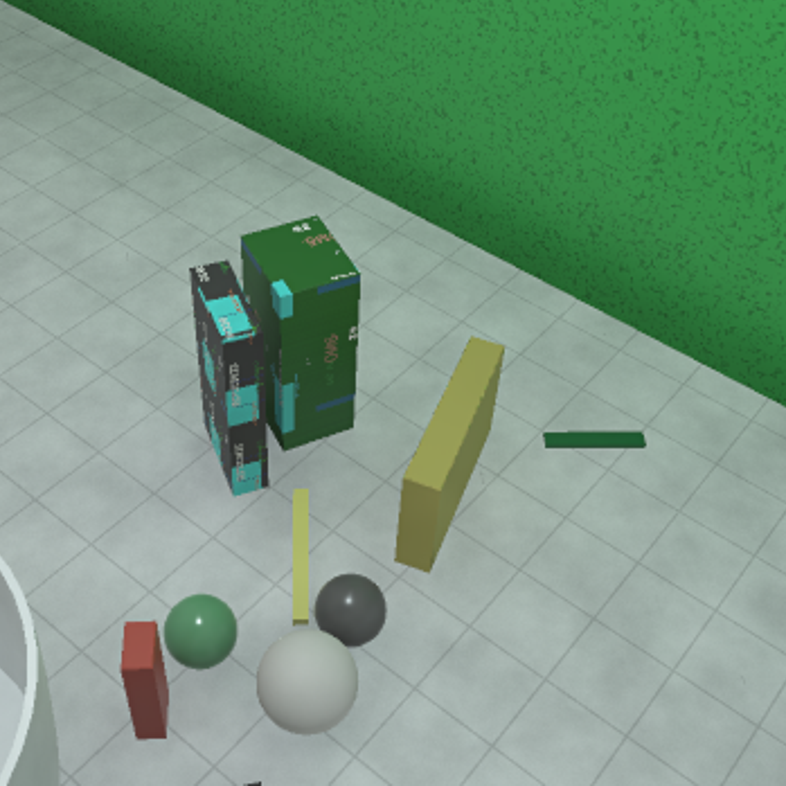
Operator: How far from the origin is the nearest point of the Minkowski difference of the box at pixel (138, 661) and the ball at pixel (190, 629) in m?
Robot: 0.01
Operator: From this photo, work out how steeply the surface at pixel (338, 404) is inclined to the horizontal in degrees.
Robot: 90
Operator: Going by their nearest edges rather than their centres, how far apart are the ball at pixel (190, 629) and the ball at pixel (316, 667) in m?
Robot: 0.02
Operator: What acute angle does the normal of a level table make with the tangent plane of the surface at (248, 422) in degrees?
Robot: 0
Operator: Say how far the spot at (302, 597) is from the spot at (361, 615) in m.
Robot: 0.06
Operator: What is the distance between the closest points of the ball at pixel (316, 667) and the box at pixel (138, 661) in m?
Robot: 0.05
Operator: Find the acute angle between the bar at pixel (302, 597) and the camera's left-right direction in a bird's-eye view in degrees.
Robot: 87
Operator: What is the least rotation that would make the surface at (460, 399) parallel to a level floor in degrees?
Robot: 0
